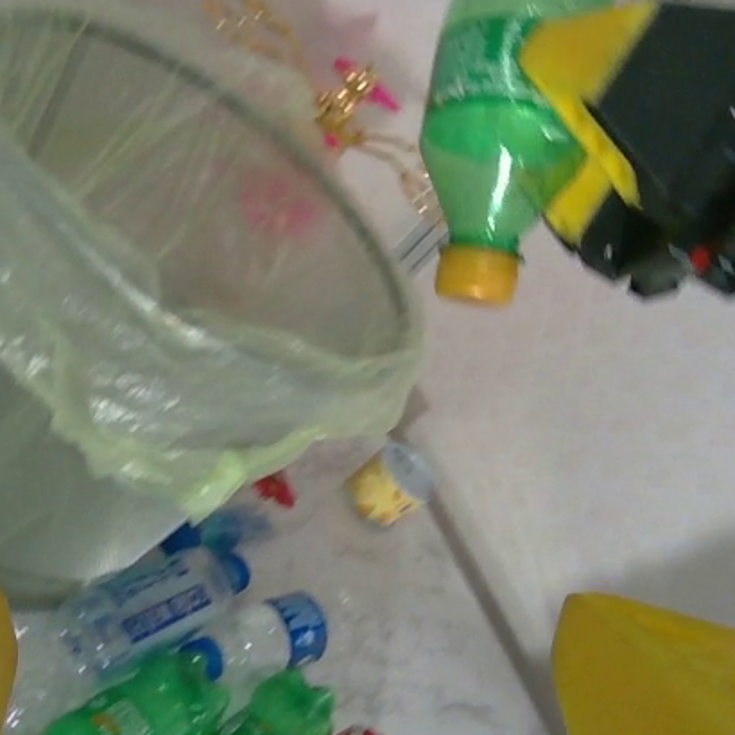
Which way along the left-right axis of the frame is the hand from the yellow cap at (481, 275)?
Left
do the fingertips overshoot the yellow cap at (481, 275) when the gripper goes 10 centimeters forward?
No
